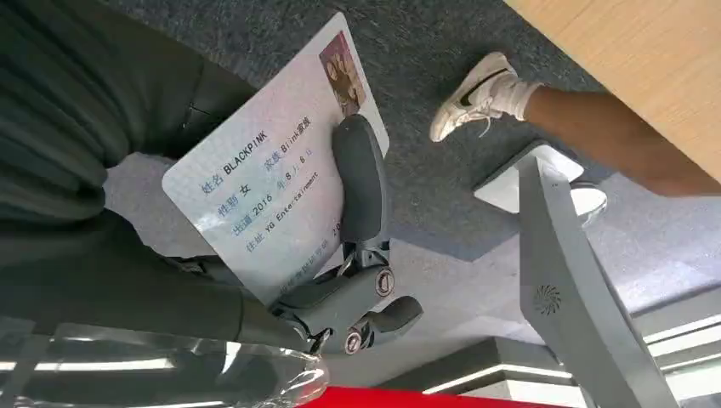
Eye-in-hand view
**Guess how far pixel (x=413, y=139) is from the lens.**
115.1cm

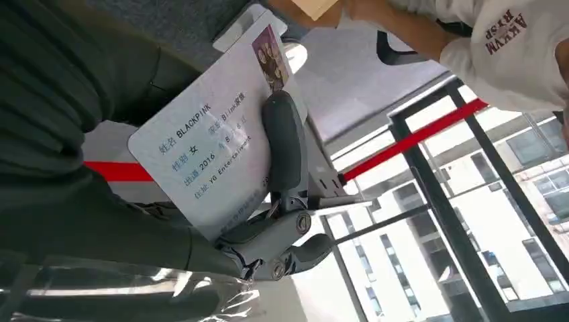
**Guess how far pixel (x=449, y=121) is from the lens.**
126.5cm

